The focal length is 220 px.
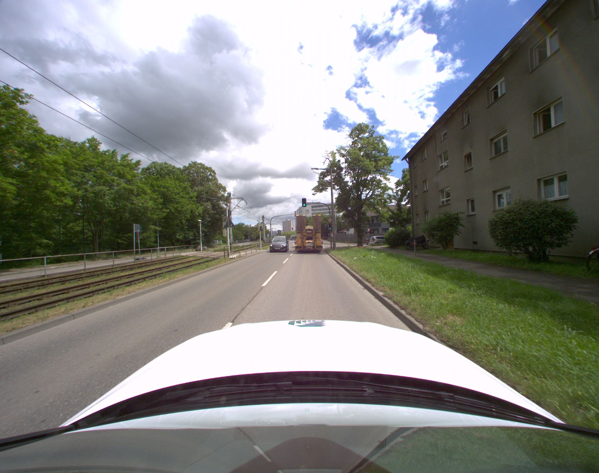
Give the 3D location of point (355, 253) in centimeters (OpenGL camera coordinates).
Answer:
(345, -121, -1491)

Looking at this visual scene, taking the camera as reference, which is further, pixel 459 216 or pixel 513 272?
pixel 459 216

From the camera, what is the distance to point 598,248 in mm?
5666

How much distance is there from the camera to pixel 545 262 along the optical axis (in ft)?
26.8

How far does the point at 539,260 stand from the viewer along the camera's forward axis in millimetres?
7677

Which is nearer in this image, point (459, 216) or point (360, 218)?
point (459, 216)

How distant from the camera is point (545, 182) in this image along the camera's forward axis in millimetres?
9489

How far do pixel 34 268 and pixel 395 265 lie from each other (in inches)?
982

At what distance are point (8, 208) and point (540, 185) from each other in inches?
1316

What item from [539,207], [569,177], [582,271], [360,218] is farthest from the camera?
[360,218]

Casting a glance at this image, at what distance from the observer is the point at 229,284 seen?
7406 mm

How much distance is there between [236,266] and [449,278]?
31.8 ft

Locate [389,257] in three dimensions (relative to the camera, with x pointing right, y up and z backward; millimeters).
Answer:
(4330, -1119, -11319)

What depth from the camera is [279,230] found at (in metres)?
73.9

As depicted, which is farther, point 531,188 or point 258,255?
point 258,255

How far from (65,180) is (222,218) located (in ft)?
98.2

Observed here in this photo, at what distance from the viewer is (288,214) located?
141 feet

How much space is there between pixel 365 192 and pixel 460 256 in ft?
48.3

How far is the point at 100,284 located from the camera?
29.3 ft

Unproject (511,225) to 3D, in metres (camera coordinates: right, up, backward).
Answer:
(7.24, 0.32, -7.79)

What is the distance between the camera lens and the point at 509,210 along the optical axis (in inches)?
320

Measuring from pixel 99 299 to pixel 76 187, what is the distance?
2367 cm

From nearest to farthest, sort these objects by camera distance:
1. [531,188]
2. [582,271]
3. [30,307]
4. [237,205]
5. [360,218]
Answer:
[30,307], [582,271], [531,188], [360,218], [237,205]
